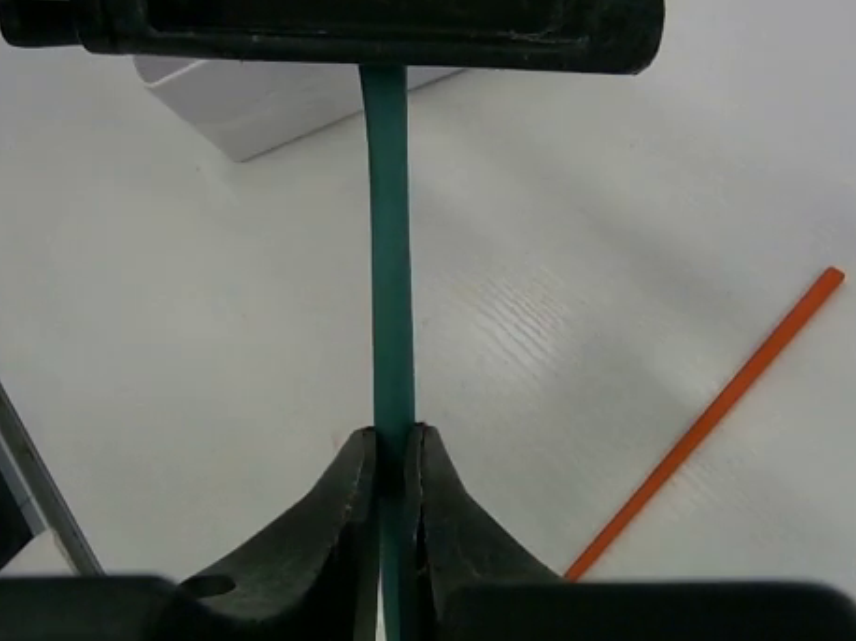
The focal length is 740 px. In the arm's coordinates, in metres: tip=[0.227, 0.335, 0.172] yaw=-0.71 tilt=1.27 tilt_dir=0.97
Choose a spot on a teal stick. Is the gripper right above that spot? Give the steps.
Teal stick: pixel (385, 83)
Going straight down, the gripper lands at: (546, 537)
Offset right in the image ≈ 0.014 m (as if seen from straight overhead; perspective puts the point's pixel left of the landing spot)
Offset up in the image ≈ 0.054 m
Image right, in the arm's axes = (cos(yaw), sin(yaw)) = (cos(-0.71), sin(-0.71)) = (0.758, -0.652)
Image up, in the arm's axes = (-sin(yaw), cos(yaw)) = (0.652, 0.758)
Move = offset right × image right + offset up × image up = 0.014 × (0.758, -0.652) + 0.054 × (0.652, 0.758) = (0.046, 0.032) m
Goal = tip + move = (0.227, 0.335) + (0.046, 0.032) = (0.273, 0.367) m
Distance to move = √(0.046² + 0.032²) = 0.056 m
Lined up (within 0.02 m)? 0.056 ≥ 0.02, so no
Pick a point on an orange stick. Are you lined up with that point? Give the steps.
Orange stick: pixel (825, 286)
Going straight down, the gripper lands at: (546, 537)
Offset right in the image ≈ 0.110 m
Offset up in the image ≈ 0.082 m
Image right, in the arm's axes = (cos(yaw), sin(yaw)) = (cos(-0.71), sin(-0.71)) = (0.758, -0.652)
Image up, in the arm's axes = (-sin(yaw), cos(yaw)) = (0.652, 0.758)
Move = offset right × image right + offset up × image up = 0.110 × (0.758, -0.652) + 0.082 × (0.652, 0.758) = (0.137, -0.010) m
Goal = tip + move = (0.227, 0.335) + (0.137, -0.010) = (0.364, 0.325) m
Distance to move = √(0.137² + (-0.010)²) = 0.137 m
Lined up (within 0.02 m)? 0.137 ≥ 0.02, so no
